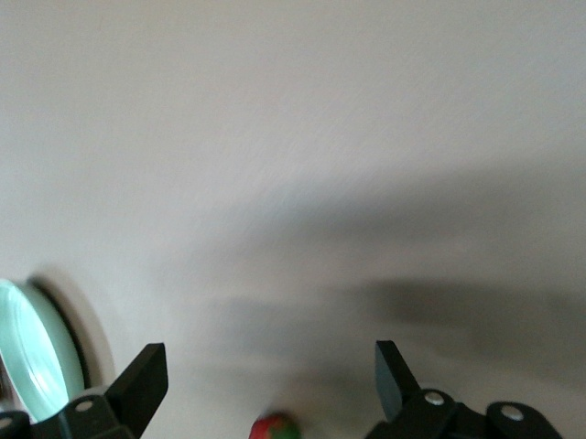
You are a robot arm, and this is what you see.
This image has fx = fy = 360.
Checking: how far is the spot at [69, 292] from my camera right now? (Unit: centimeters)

36.4 centimeters

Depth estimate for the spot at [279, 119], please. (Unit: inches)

7.2 inches

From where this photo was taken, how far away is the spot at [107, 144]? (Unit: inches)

10.5 inches

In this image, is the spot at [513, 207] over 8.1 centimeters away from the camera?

Yes

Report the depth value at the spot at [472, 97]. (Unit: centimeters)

13.4 centimeters

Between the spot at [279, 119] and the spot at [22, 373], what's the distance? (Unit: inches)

19.4 inches

